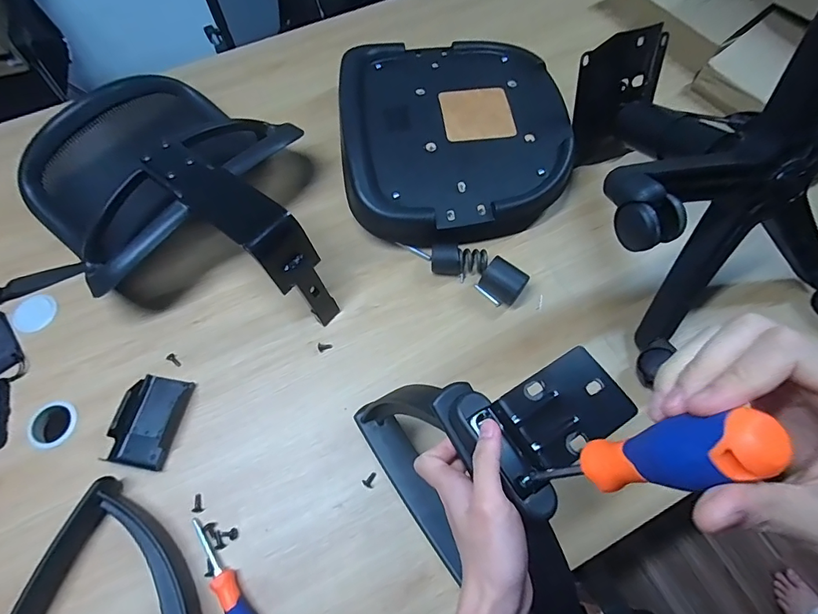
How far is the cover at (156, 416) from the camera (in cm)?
62.3
